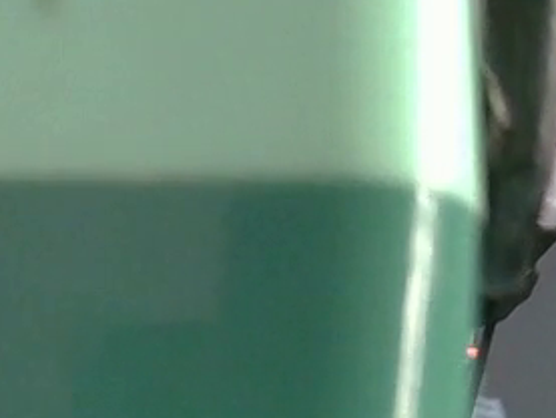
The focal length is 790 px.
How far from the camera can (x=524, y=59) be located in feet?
0.165

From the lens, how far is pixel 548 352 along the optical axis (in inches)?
24.68

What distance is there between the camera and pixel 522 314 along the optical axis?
65.8cm

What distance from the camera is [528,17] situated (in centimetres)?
5.1

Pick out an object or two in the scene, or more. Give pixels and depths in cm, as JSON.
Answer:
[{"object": "dark bar", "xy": [516, 55], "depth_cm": 5.1}]

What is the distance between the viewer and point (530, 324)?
0.648m

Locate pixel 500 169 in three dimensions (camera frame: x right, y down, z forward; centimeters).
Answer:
(1.4, -0.2, 4.9)

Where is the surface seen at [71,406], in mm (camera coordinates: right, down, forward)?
(-8, 8, 30)

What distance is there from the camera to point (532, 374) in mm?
593

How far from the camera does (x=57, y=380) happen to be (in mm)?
30

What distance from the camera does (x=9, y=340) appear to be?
0.030 meters
